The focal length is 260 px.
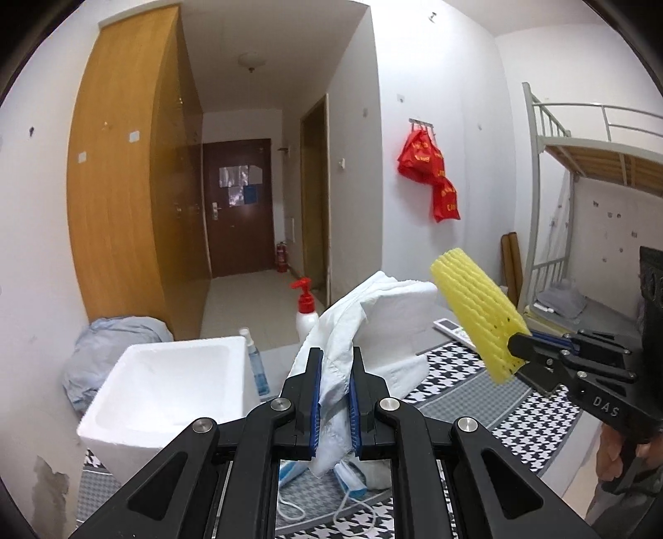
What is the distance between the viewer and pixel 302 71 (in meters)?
2.004

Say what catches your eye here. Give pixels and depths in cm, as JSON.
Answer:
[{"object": "folded white cloth", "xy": [373, 327], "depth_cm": 12.9}, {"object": "foam box", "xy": [165, 385], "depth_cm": 27.9}, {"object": "pump bottle", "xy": [306, 314], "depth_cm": 39.6}, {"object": "blue face mask", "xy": [351, 481], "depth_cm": 23.4}]

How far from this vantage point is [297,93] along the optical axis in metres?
2.444

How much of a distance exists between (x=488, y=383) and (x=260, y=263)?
3.732 m

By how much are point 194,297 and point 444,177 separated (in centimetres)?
218.1

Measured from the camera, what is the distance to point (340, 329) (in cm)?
11.4

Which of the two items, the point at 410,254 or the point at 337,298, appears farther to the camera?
the point at 337,298

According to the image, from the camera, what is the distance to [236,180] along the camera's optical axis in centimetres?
327.7

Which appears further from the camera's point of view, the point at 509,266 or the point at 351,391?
the point at 509,266

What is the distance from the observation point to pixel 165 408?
28.3cm

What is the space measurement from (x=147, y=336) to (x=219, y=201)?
9.261 feet

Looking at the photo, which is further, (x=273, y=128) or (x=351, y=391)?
(x=273, y=128)

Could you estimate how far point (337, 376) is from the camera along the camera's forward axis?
0.101m

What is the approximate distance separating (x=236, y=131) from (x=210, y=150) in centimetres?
47.5

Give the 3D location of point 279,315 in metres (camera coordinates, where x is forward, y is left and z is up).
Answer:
(2.402, 0.523, -0.264)

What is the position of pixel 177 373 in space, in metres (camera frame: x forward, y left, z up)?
(0.279, 0.207, -0.113)

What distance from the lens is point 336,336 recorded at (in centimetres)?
11.1

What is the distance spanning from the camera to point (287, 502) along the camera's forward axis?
0.222 m
